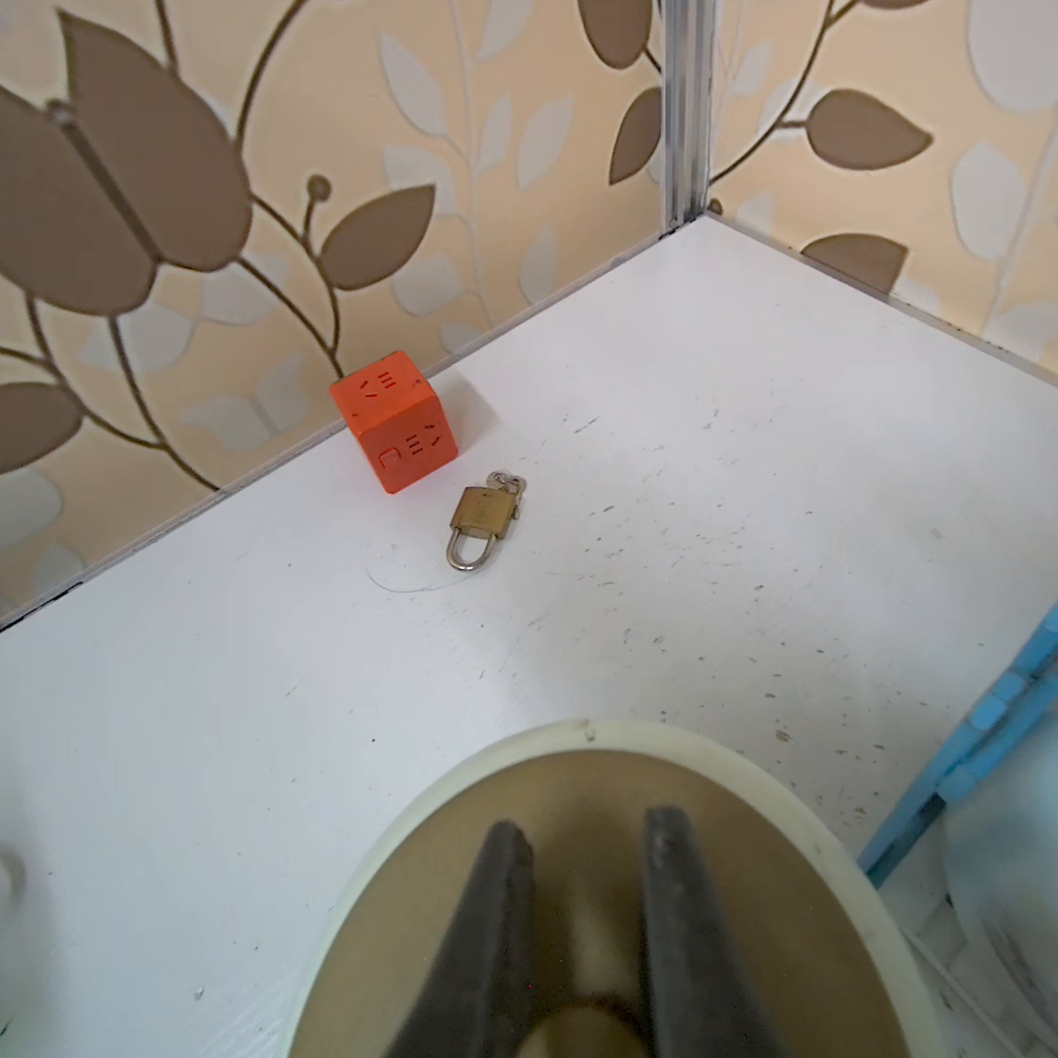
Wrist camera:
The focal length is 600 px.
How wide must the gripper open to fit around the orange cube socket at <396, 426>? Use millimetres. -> Approximately 61 mm.
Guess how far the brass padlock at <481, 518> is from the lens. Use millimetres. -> The brass padlock at <481, 518> sits about 399 mm away.
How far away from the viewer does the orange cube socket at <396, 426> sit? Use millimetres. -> I'd estimate 408 mm.
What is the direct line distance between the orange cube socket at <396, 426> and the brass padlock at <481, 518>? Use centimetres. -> 8.4 cm
